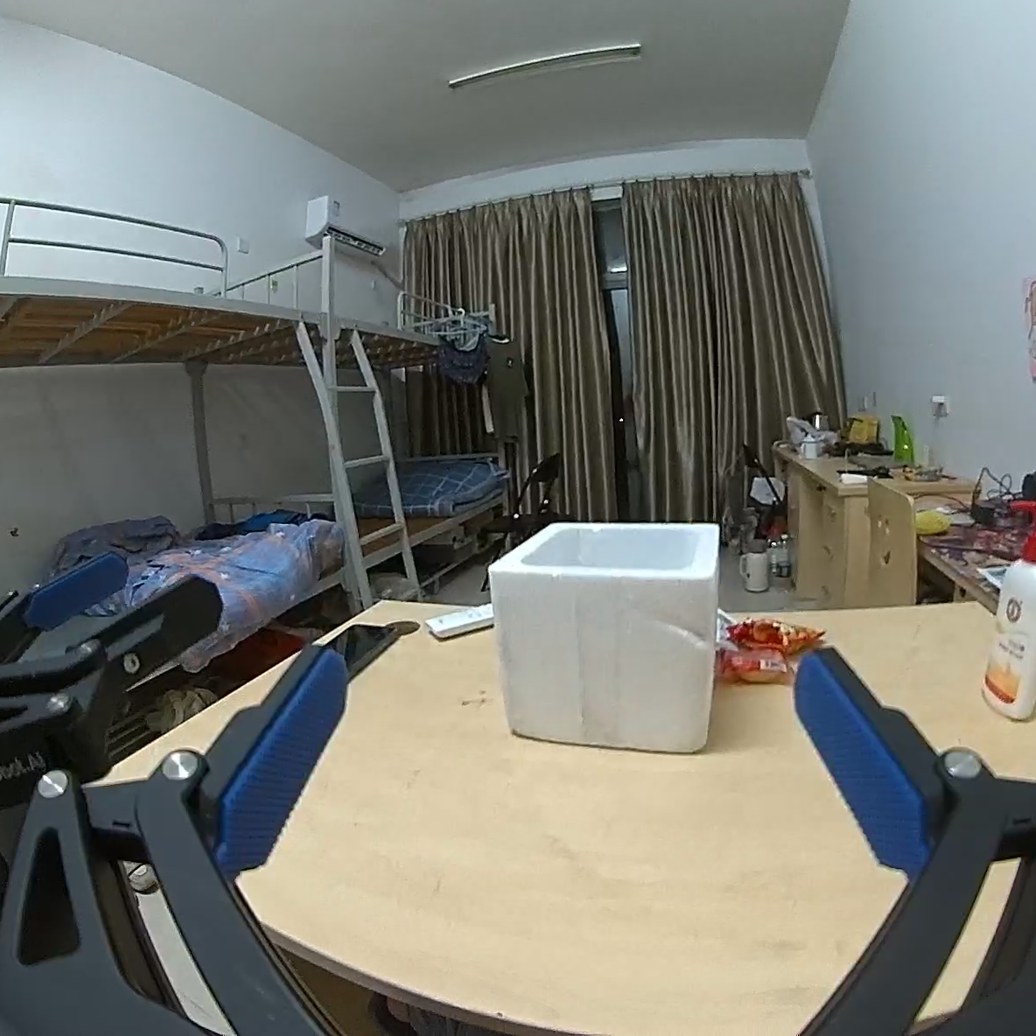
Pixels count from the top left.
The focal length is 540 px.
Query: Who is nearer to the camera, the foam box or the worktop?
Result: The worktop.
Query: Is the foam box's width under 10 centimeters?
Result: No.
